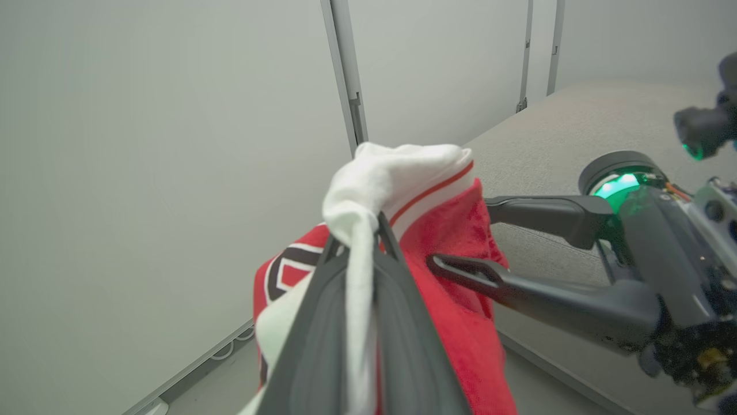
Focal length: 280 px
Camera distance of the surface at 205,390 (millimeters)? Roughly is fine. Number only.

636

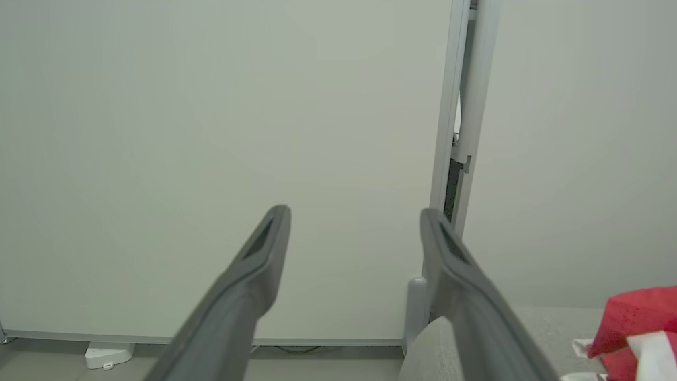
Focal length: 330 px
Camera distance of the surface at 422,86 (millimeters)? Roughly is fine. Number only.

566

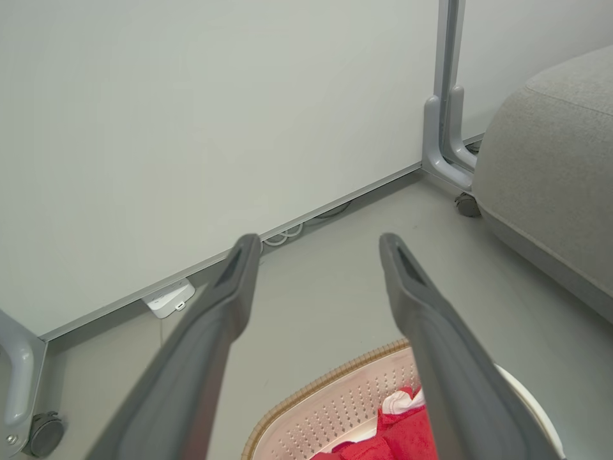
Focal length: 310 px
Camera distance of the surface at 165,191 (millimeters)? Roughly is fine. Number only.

558

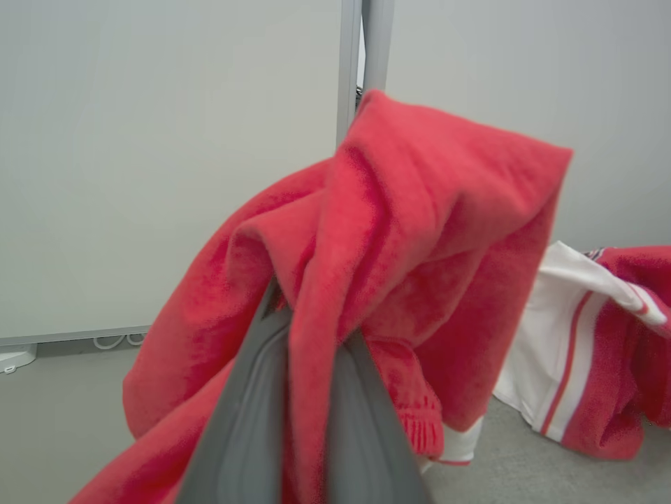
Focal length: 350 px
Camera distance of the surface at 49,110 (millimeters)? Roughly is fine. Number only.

464

